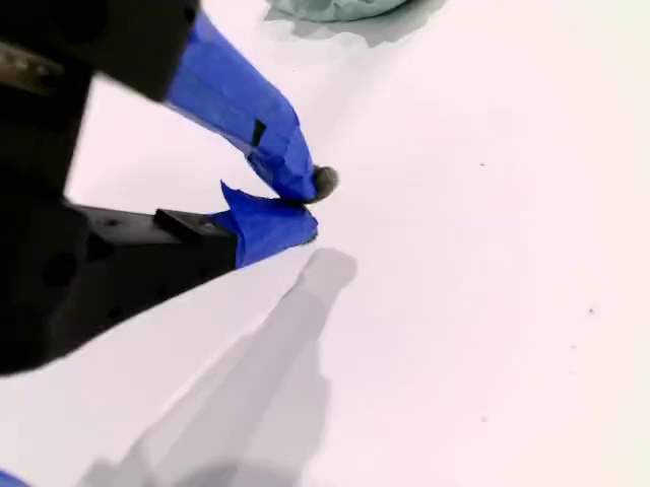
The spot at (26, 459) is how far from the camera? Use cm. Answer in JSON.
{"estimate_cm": 14.6}
